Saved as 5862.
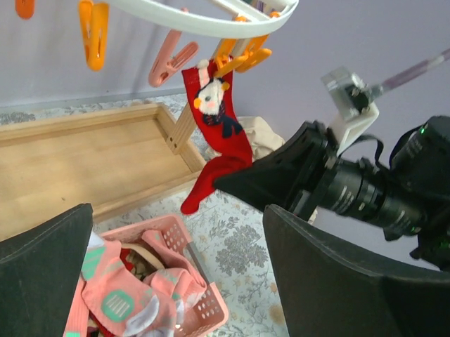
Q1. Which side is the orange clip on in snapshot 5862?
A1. Left

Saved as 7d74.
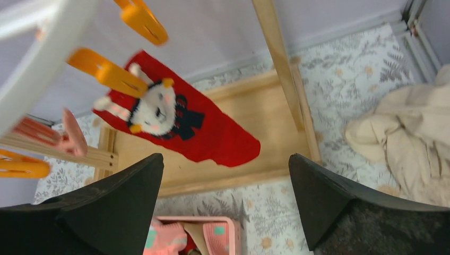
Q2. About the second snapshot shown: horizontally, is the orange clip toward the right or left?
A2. Left

